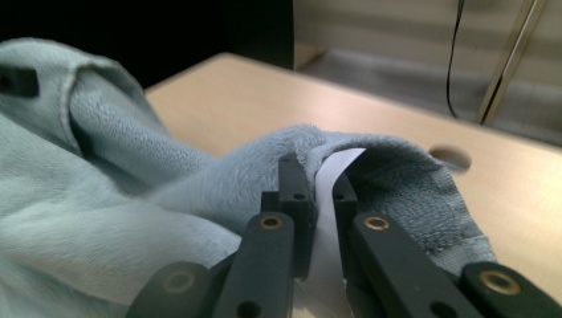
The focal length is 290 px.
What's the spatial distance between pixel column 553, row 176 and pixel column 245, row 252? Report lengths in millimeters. 404 millimeters
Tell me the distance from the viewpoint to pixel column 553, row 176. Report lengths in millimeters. 319 millimeters
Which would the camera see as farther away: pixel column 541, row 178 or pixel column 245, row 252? Pixel column 541, row 178
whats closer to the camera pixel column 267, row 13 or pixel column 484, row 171 Pixel column 484, row 171
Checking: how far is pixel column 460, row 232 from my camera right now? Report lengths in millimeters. 140 millimeters
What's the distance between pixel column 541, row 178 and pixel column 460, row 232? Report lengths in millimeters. 271 millimeters
